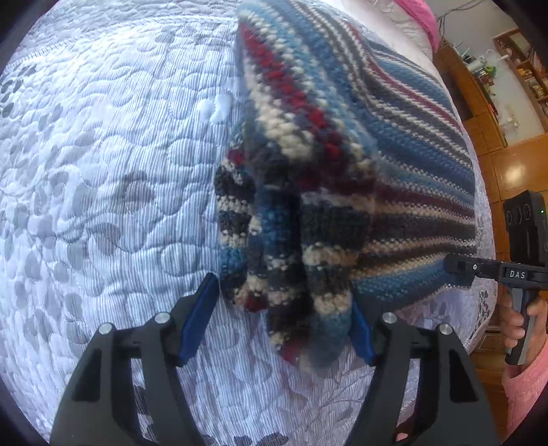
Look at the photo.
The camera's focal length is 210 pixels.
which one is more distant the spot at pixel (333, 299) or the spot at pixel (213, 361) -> The spot at pixel (213, 361).
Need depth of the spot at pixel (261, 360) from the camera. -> 10.7 cm.
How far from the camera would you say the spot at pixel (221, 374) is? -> 9.8 cm.
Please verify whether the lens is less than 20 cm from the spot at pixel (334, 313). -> Yes.
